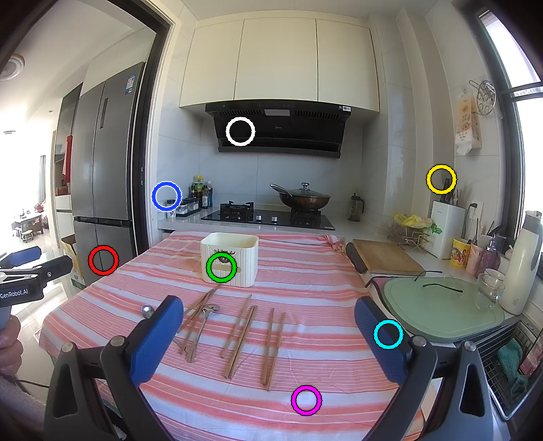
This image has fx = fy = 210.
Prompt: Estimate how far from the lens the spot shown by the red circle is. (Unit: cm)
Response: 118.7 centimeters.

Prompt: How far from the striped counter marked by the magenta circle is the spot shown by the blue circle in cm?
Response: 123.6 centimeters.

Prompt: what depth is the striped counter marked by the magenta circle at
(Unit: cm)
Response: 24.4 centimeters.

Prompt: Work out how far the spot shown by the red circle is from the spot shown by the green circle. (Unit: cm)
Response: 124.7 centimeters.

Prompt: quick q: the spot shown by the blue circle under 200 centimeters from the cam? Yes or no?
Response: Yes.

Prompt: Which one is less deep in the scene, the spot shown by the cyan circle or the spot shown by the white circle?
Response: The spot shown by the cyan circle.

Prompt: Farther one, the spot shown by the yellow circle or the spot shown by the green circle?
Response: The spot shown by the yellow circle.

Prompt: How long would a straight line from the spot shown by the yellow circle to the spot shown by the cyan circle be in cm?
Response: 109.7 centimeters.

